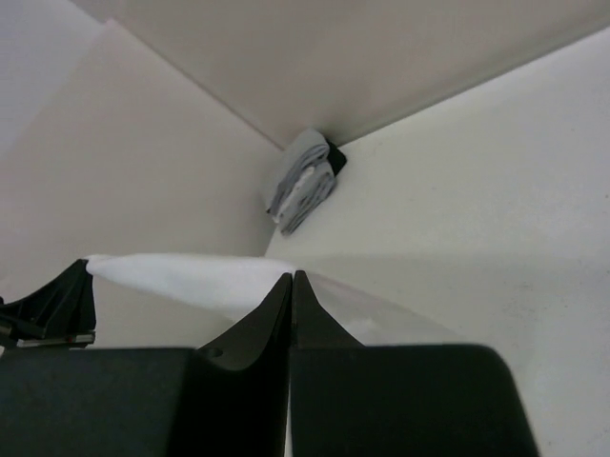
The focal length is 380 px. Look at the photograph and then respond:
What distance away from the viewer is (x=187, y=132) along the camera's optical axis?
912 mm

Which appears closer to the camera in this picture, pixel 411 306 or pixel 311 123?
pixel 411 306

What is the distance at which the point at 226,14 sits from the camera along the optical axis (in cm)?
72.2

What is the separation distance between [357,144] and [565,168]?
465 millimetres

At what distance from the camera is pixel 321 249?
2.454 ft

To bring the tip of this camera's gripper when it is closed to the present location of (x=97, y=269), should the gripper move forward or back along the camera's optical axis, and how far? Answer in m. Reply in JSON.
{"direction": "forward", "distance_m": 0.227}

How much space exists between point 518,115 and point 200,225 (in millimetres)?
690

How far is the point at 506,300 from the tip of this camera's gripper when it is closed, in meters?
0.358

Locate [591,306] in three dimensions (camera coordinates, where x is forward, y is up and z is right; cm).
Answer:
(35.3, -7.1, 27.2)

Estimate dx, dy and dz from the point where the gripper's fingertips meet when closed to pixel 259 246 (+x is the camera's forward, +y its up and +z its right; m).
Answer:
(0.853, -0.019, -0.120)

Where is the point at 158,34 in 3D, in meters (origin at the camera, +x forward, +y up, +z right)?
(0.833, 0.443, -0.332)

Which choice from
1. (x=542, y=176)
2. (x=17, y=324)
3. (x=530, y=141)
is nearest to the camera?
(x=17, y=324)

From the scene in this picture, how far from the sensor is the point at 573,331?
35.5cm

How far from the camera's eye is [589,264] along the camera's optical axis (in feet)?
1.220

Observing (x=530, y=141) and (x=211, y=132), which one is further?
(x=211, y=132)

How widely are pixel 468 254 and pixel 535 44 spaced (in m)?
0.359

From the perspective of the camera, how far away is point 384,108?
0.802m

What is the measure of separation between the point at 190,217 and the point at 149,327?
0.868ft

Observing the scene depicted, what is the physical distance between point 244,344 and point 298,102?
86.4 cm

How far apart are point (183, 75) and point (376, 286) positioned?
714 mm

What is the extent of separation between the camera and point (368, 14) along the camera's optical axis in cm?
62.4

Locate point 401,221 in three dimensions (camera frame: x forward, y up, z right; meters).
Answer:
(0.612, 0.017, 0.155)

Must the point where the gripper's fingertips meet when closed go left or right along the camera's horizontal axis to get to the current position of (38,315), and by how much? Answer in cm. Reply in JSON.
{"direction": "left", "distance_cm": 28.8}

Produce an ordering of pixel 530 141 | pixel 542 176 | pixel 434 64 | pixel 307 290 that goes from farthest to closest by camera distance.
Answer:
pixel 434 64 → pixel 530 141 → pixel 542 176 → pixel 307 290

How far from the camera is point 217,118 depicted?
970 mm

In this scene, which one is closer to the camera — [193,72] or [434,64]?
[434,64]

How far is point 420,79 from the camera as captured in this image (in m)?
0.707
